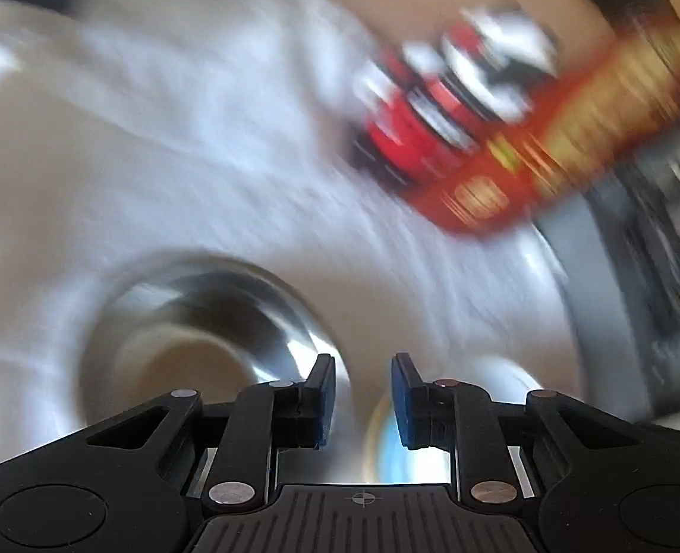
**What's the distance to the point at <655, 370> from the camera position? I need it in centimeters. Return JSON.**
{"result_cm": 43.3}

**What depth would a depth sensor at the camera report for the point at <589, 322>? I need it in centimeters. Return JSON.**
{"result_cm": 52.6}

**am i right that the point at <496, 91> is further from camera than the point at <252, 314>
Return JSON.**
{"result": true}

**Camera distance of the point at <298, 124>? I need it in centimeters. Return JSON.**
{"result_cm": 40.0}

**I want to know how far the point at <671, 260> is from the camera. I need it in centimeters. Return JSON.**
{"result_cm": 45.3}

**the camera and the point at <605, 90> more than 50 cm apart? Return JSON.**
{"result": false}

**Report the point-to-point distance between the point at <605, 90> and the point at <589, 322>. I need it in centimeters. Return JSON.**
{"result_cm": 32.2}

